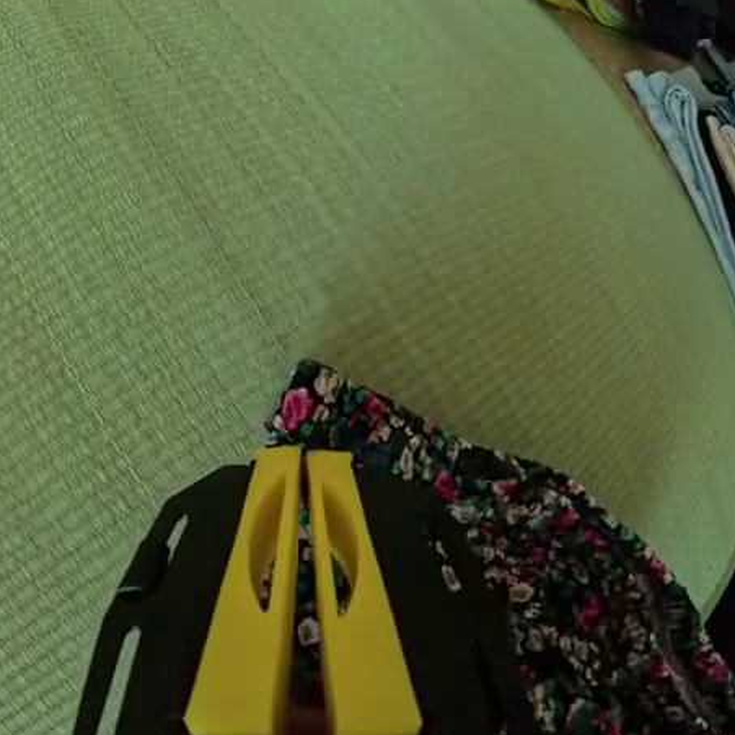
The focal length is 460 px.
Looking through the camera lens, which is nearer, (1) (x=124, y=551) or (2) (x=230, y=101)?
(1) (x=124, y=551)

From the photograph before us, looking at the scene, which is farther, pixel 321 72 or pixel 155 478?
pixel 321 72

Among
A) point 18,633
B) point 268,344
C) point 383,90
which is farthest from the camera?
point 383,90

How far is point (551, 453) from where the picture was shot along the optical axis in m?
0.25

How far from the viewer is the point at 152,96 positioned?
218 mm

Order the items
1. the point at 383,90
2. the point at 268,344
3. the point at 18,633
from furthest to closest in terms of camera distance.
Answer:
the point at 383,90, the point at 268,344, the point at 18,633

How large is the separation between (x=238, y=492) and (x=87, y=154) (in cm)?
20.0

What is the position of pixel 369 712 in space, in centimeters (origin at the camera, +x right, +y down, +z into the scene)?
(0.2, 5.0, 5.5)

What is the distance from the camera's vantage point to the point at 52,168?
18.5cm

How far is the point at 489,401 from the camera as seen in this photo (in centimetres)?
24.3

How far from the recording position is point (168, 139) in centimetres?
21.5

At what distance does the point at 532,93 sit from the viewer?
368 millimetres

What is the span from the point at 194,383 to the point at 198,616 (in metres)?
0.13

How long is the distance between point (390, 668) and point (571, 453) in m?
0.23

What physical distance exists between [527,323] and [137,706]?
0.27m

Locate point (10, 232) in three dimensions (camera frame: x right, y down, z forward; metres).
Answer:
(-0.158, -0.071, 0.170)

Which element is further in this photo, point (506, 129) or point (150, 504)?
point (506, 129)

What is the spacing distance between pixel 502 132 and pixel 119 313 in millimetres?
296

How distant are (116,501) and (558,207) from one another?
0.34 metres

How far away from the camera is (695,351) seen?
0.36 metres

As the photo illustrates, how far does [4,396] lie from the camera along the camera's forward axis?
15.1 centimetres

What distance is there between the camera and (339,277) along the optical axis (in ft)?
0.76

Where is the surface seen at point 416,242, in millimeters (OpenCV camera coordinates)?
(28, -71, 259)
